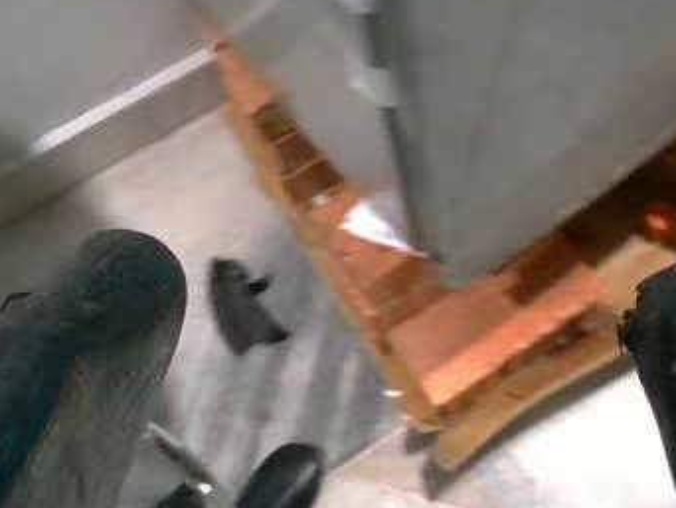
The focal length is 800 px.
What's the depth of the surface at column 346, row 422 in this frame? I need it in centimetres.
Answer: 79.9 centimetres, roughly.
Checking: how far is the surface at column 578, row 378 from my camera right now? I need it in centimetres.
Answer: I'd say 76.1 centimetres.
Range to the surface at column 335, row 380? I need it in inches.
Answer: Roughly 32.3 inches from the viewpoint.
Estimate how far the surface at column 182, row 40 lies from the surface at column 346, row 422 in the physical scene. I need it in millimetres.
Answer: Best guess: 466 millimetres.
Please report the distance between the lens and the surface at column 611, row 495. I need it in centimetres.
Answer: Roughly 72.4 centimetres from the viewpoint.
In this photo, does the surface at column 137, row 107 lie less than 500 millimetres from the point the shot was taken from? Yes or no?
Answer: no
